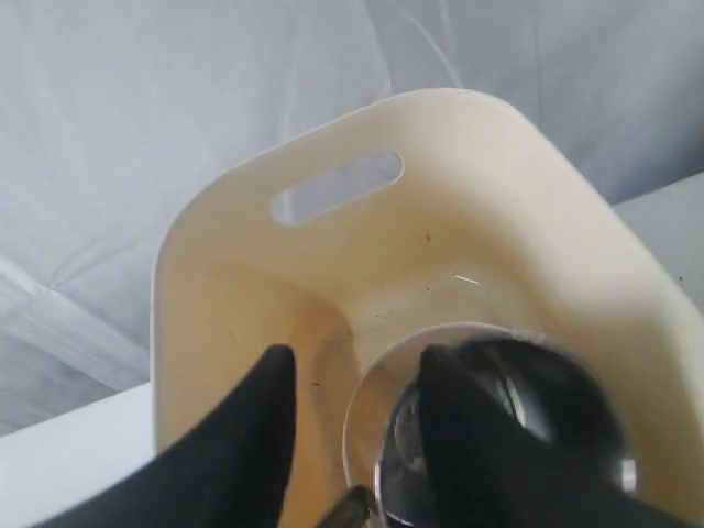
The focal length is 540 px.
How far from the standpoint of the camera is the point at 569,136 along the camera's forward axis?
398 millimetres

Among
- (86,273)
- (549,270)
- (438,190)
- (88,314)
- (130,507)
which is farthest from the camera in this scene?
(88,314)

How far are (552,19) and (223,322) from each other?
0.259 meters

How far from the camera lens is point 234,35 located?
0.294 metres

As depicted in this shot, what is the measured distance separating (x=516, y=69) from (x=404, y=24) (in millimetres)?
86

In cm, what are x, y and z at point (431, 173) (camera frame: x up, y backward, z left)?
(3.6, -29.7, -4.4)

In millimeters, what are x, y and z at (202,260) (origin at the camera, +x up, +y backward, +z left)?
(-11, -276, 75)

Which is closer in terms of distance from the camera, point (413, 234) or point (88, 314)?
point (413, 234)

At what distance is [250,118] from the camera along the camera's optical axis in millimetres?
335

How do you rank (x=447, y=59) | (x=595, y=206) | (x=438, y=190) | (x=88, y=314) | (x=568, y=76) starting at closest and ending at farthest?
(x=595, y=206) → (x=438, y=190) → (x=447, y=59) → (x=568, y=76) → (x=88, y=314)

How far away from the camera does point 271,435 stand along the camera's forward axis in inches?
3.61

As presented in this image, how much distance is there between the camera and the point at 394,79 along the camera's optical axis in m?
0.334

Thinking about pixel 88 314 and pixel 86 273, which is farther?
pixel 88 314

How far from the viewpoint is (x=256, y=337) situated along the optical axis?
0.311 meters

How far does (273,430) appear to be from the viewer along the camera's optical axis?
9.4cm

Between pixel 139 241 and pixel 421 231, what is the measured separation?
0.205m

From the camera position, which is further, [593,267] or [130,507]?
[593,267]

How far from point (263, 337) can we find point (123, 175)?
0.456 ft

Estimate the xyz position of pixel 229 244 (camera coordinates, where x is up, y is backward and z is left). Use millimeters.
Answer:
(-3, -292, 65)

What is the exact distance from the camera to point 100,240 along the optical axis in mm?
384

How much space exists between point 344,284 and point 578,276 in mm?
162

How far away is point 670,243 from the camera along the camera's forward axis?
0.335 meters

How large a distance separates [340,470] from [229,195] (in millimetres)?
168
